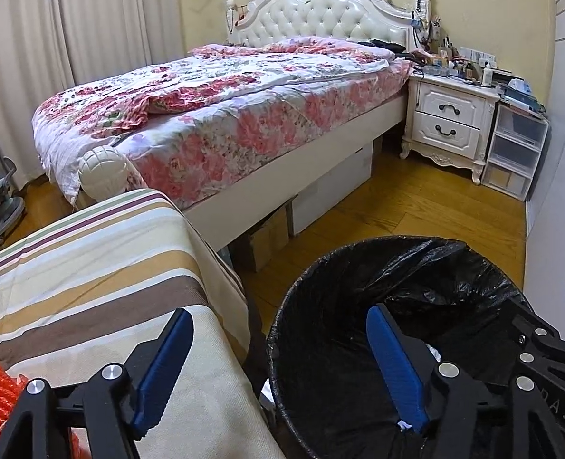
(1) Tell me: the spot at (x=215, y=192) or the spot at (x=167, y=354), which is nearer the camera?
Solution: The spot at (x=167, y=354).
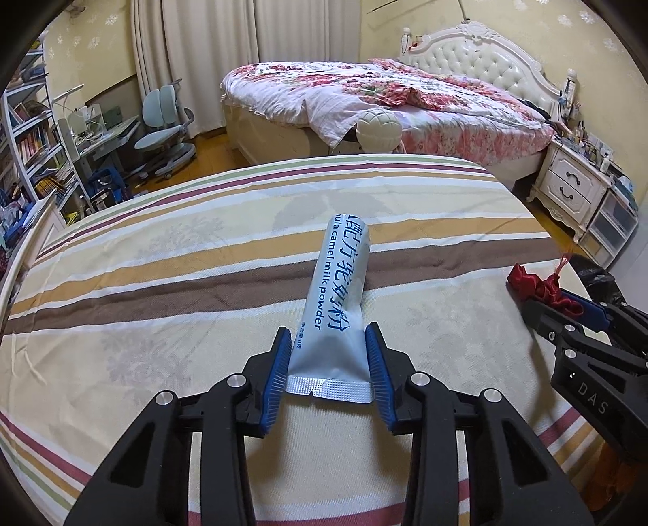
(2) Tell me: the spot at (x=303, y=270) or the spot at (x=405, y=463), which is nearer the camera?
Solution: The spot at (x=405, y=463).
